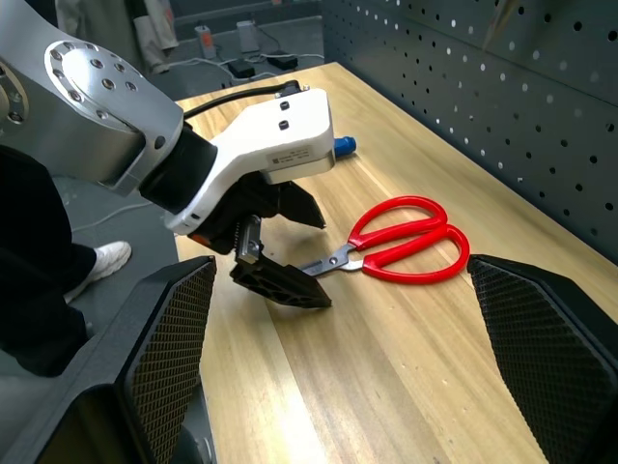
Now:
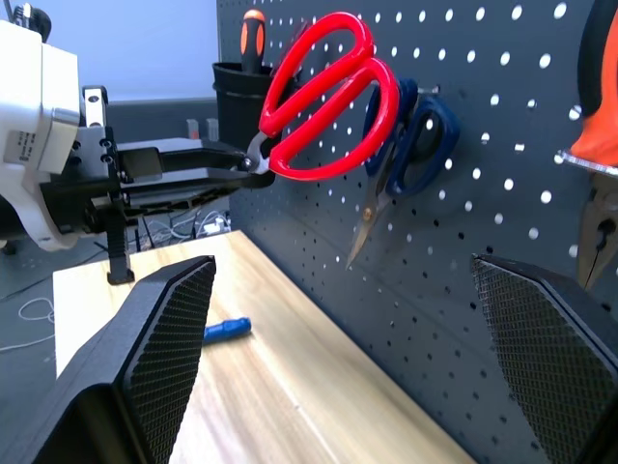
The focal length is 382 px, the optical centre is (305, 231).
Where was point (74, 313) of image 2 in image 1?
hidden
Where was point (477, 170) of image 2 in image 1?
out of view
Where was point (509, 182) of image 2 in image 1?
out of view
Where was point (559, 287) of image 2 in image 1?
on the gripper
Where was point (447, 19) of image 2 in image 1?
out of view
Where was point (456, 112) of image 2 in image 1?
out of view
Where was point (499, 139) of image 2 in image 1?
out of view
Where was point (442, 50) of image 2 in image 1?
out of view
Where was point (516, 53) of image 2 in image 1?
out of view
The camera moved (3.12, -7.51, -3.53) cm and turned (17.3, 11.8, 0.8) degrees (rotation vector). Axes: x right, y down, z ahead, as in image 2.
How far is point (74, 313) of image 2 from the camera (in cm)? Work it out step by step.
Same point in image 1: hidden, so can't triangulate
Estimated depth ≈ 47.6 cm
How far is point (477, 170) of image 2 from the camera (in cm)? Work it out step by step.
Same point in image 1: out of view, so can't triangulate
Estimated depth ≈ 24.9 cm
